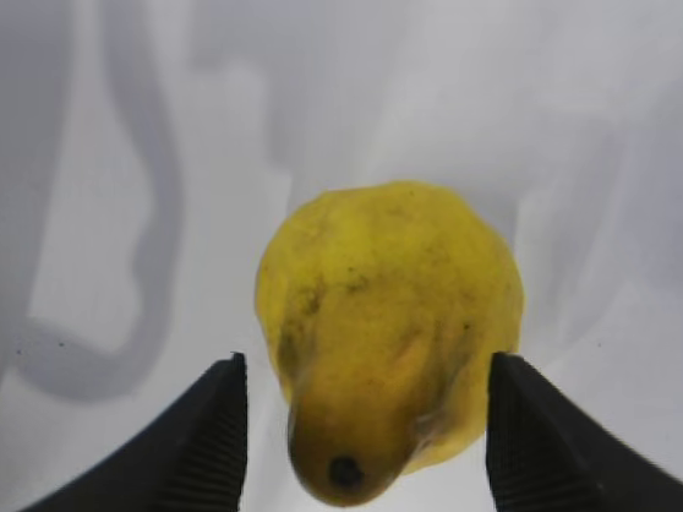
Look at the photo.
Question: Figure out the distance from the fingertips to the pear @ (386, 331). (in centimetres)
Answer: The fingertips are 1.5 centimetres from the pear @ (386, 331).

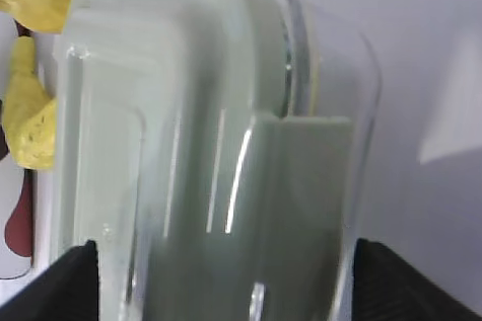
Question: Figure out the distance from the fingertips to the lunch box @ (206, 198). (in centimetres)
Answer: The fingertips are 2.8 centimetres from the lunch box @ (206, 198).

